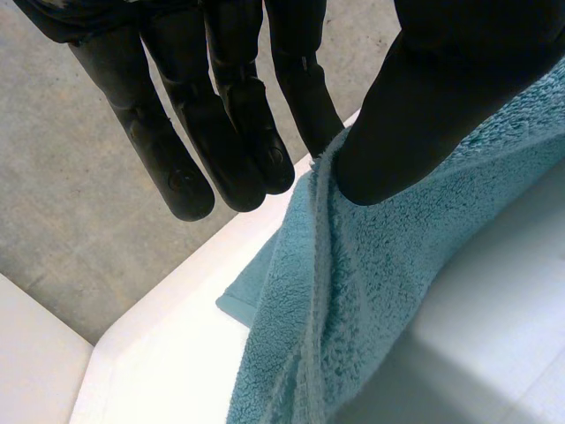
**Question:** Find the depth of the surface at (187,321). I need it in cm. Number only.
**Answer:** 42.1

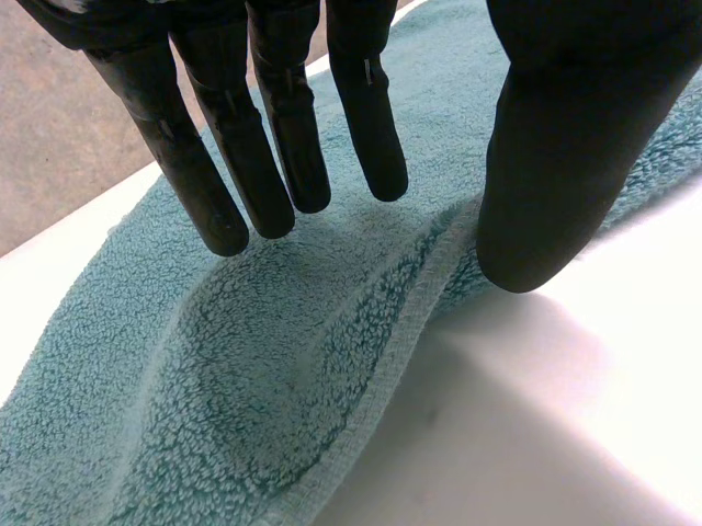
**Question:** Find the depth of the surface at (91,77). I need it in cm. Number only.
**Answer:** 53.0

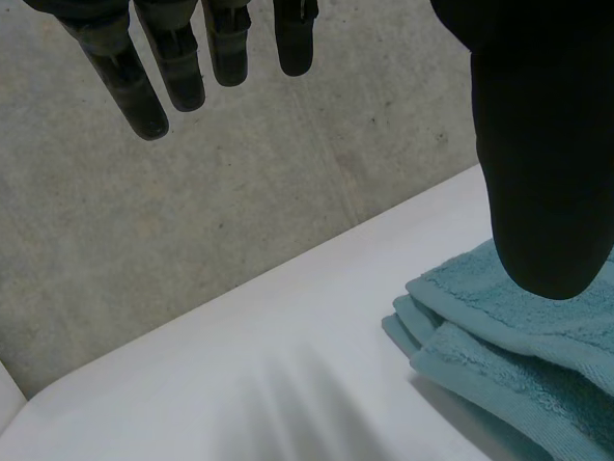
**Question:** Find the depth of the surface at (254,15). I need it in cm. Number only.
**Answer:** 62.6

